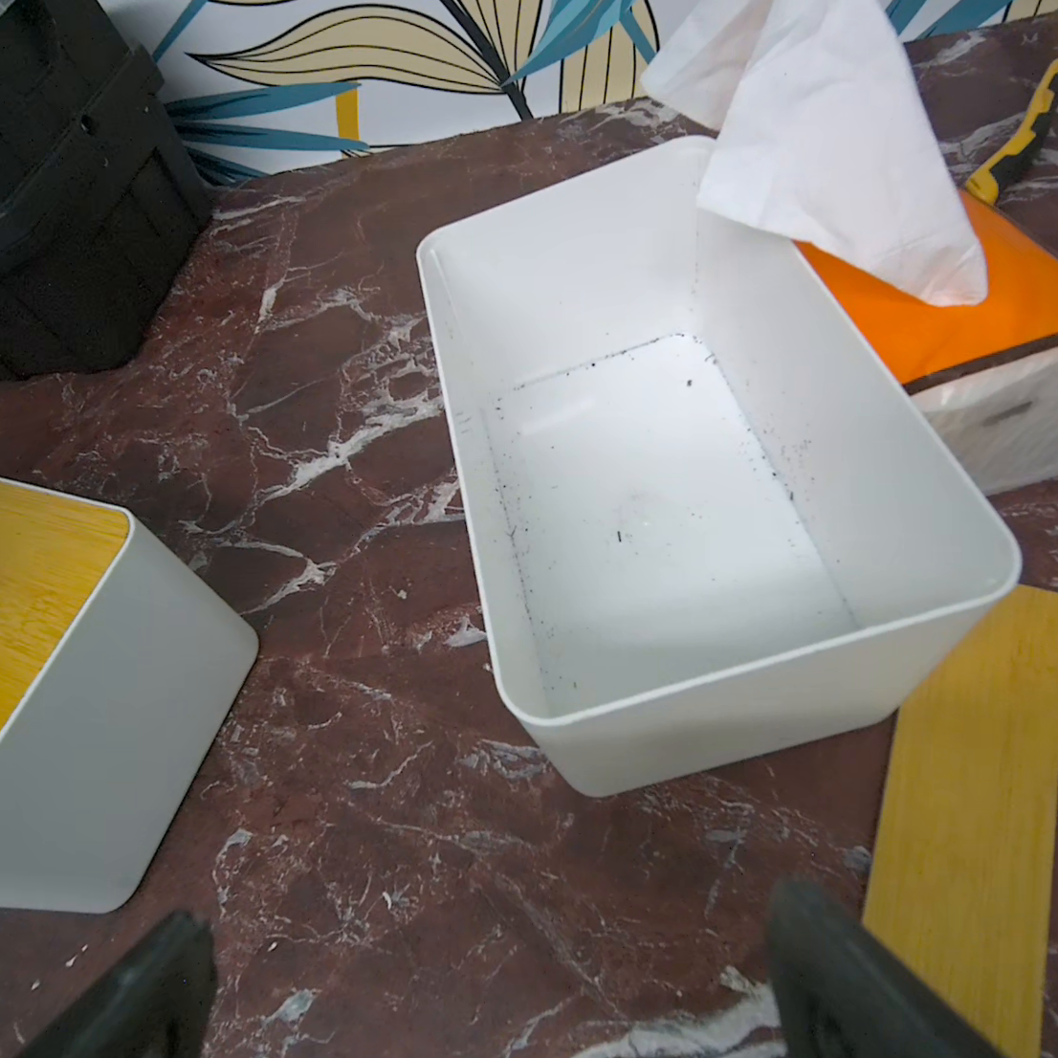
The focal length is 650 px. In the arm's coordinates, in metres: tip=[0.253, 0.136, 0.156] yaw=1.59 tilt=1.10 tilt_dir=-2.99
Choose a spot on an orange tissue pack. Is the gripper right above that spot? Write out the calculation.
Orange tissue pack: pixel (980, 311)
Going straight down, the gripper lands at: (604, 983)
Gap right in the image ≈ 0.144 m
Gap up in the image ≈ 0.164 m
Image right, in the arm's axes = (cos(yaw), sin(yaw)) = (cos(1.59), sin(1.59)) = (-0.019, 1.000)
Image up, in the arm's axes = (-sin(yaw), cos(yaw)) = (-1.000, -0.019)
Move = gap right × image right + gap up × image up = 0.144 × (-0.019, 1.000) + 0.164 × (-1.000, -0.019) = (-0.167, 0.141) m
New position = tip + move = (0.253, 0.136) + (-0.167, 0.141) = (0.086, 0.277) m
Distance to move = √((-0.167)² + 0.141²) = 0.219 m
Lined up (within 0.02 m)? 0.219 ≥ 0.02, so no
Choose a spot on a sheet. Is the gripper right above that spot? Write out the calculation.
Sheet: pixel (836, 143)
Going straight down, the gripper lands at: (604, 983)
Gap right in the image ≈ 0.103 m
Gap up in the image ≈ 0.193 m
Image right, in the arm's axes = (cos(yaw), sin(yaw)) = (cos(1.59), sin(1.59)) = (-0.019, 1.000)
Image up, in the arm's axes = (-sin(yaw), cos(yaw)) = (-1.000, -0.019)
Move = gap right × image right + gap up × image up = 0.103 × (-0.019, 1.000) + 0.193 × (-1.000, -0.019) = (-0.195, 0.099) m
New position = tip + move = (0.253, 0.136) + (-0.195, 0.099) = (0.058, 0.235) m
Distance to move = √((-0.195)² + 0.099²) = 0.219 m
Lined up (within 0.02 m)? 0.219 ≥ 0.02, so no
